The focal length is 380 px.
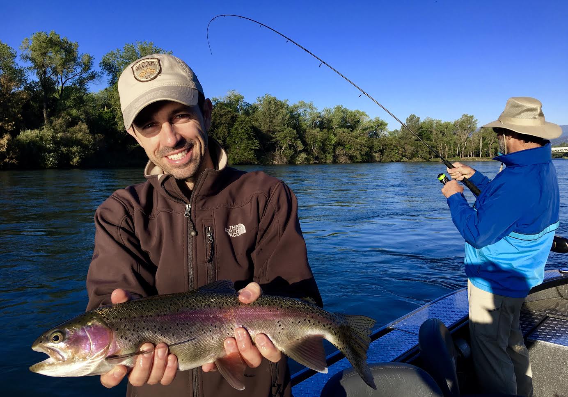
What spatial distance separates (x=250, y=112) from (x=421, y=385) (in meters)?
78.2

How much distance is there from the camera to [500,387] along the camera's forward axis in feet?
11.2

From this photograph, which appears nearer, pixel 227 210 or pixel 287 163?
pixel 227 210

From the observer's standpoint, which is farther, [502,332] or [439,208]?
[439,208]

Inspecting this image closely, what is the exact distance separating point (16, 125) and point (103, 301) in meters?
50.2

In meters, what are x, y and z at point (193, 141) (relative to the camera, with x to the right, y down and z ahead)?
(-0.50, -0.31, 2.12)

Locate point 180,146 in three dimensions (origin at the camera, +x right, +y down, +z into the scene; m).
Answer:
(-0.56, -0.28, 2.08)

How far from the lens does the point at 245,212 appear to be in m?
2.13

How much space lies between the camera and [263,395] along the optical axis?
1.92 metres

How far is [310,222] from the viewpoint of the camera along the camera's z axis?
15.4m

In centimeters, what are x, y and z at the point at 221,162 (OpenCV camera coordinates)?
(-36, -21, 223)

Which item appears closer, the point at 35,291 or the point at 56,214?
the point at 35,291

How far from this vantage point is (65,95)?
49.8 metres

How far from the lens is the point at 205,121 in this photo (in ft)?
7.63

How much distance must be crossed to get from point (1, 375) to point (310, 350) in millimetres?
5739

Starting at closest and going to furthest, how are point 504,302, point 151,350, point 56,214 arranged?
point 151,350 → point 504,302 → point 56,214

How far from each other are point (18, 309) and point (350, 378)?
308 inches

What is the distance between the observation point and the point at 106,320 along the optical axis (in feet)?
6.19

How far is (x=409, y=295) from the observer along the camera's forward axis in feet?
26.9

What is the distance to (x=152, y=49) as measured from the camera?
59.2 meters

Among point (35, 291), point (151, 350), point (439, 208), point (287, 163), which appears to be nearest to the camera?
point (151, 350)

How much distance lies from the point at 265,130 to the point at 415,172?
3154 cm

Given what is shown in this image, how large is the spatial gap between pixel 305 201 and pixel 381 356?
17.6m
